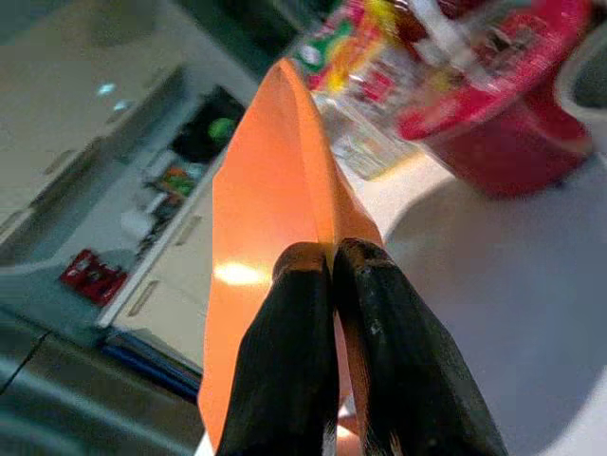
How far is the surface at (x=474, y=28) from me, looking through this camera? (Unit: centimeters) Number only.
28.8
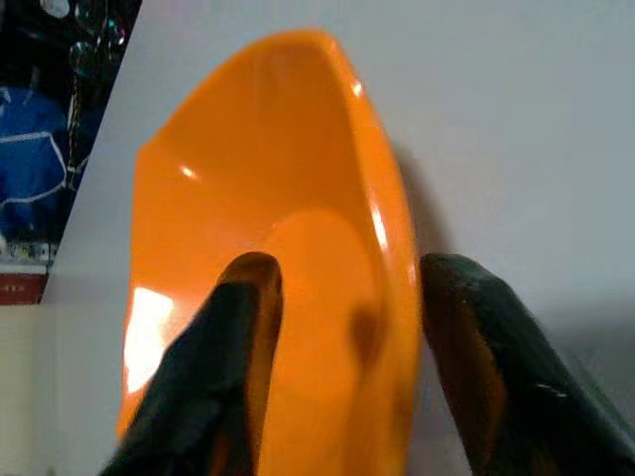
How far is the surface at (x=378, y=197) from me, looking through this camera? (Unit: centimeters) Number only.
9.4
